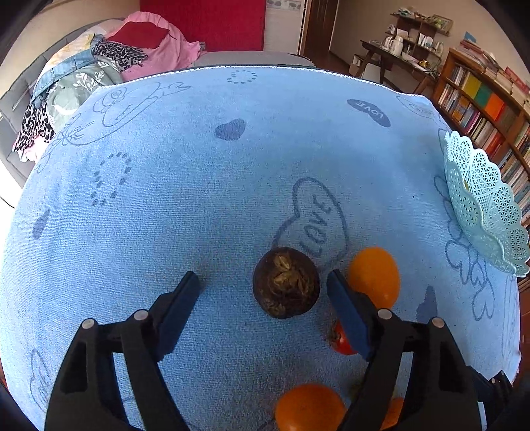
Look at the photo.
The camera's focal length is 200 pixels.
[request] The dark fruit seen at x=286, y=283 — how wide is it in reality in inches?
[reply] Approximately 1.5 inches.
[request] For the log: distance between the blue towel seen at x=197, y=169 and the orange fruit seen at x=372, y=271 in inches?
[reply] Approximately 5.9 inches.
